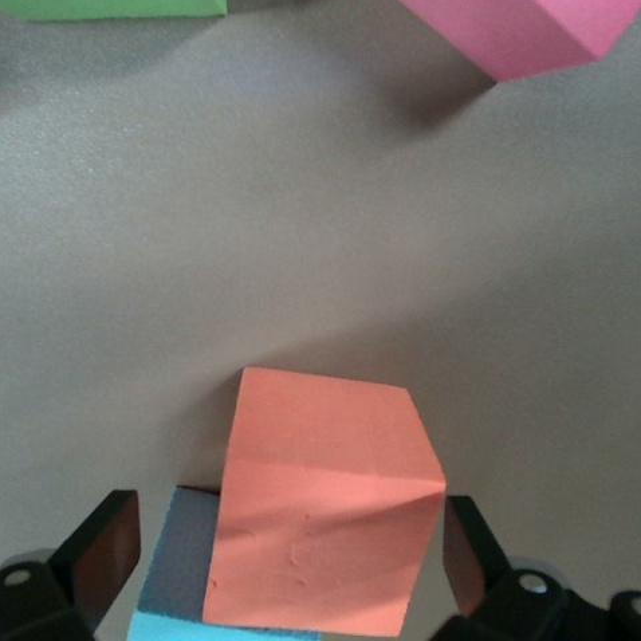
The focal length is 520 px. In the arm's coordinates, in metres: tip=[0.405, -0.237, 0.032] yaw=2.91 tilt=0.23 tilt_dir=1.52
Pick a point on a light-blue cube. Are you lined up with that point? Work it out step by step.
Light-blue cube: at (181, 588)
Going straight down, the gripper lands at: (292, 521)
Offset right in the picture ≈ -0.036 m
Offset up in the picture ≈ -0.022 m
Picture right, in the arm's axes = (cos(yaw), sin(yaw)) = (cos(2.91), sin(2.91)) = (-0.973, 0.230)
Picture up, in the arm's axes = (-sin(yaw), cos(yaw)) = (-0.230, -0.973)
Move = offset right × picture right + offset up × picture up = -0.036 × (-0.973, 0.230) + (-0.022) × (-0.230, -0.973) = (0.040, 0.013) m
Goal = tip + move = (0.405, -0.237) + (0.040, 0.013) = (0.445, -0.224) m
Distance to move = √(0.040² + 0.013²) = 0.042 m
Lined up (within 0.02 m)? 0.042 ≥ 0.02, so no
